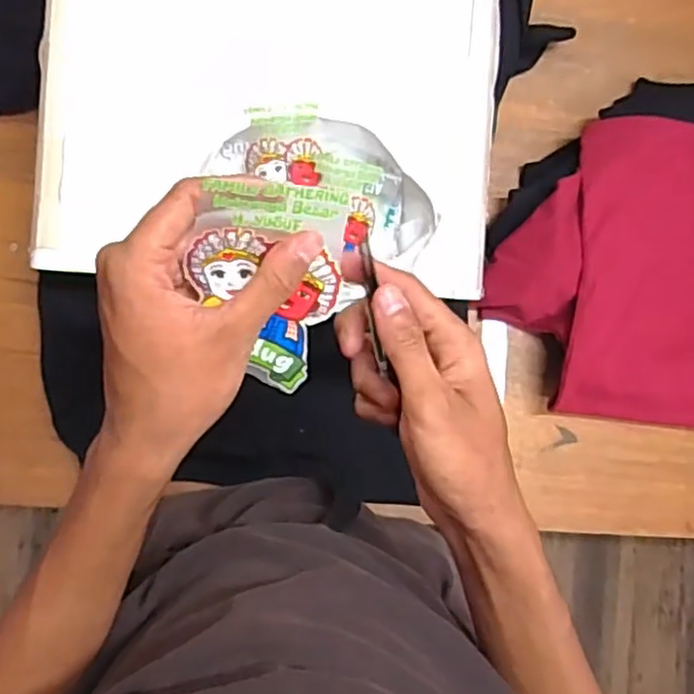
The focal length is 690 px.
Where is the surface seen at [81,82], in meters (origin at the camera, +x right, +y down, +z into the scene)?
(-0.232, -0.230, 0.600)

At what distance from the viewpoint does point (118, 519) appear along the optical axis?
0.32 m

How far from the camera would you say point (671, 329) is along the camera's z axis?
2.610 ft

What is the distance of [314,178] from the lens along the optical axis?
57.7 centimetres

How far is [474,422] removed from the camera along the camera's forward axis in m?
0.33

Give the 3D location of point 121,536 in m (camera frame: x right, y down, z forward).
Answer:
(-0.111, 0.093, 0.329)

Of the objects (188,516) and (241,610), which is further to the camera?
(188,516)

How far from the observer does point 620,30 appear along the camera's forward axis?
33.19 inches

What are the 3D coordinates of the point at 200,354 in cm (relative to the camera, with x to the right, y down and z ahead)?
(-6.8, 0.4, 31.4)

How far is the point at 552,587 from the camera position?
1.151 feet

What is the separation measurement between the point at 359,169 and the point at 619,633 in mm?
1455

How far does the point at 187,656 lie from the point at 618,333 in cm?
60.9

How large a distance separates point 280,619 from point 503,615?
0.393 ft

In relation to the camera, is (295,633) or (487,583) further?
(487,583)

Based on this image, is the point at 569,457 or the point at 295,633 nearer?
the point at 295,633

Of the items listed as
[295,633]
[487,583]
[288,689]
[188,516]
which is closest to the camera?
[288,689]

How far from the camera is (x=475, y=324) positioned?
80.0 centimetres

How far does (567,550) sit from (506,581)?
1346 mm

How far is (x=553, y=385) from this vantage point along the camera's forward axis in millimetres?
794

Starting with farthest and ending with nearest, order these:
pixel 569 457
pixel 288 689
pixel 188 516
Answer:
pixel 569 457
pixel 188 516
pixel 288 689

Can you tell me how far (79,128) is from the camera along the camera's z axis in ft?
1.97

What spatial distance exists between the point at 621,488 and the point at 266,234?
0.64 meters

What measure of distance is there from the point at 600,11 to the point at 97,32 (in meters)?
0.58
